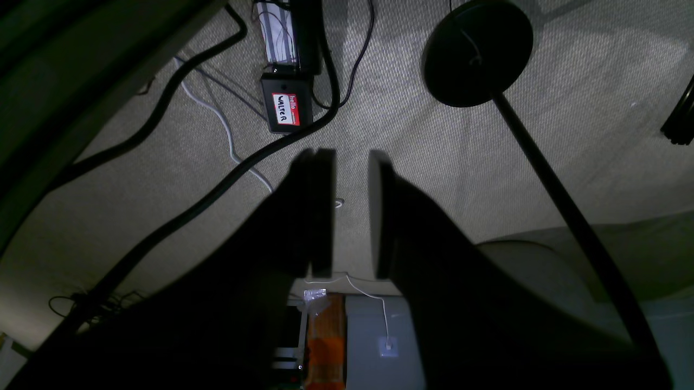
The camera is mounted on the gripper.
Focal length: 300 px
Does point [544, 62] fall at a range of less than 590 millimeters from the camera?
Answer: yes
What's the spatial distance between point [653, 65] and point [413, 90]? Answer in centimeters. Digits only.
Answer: 33.1
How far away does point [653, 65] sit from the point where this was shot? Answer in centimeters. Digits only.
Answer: 40.9
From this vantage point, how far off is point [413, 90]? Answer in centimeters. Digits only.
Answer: 45.6
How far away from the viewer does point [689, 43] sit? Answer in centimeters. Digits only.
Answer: 38.7
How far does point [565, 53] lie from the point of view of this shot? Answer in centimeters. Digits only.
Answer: 40.0
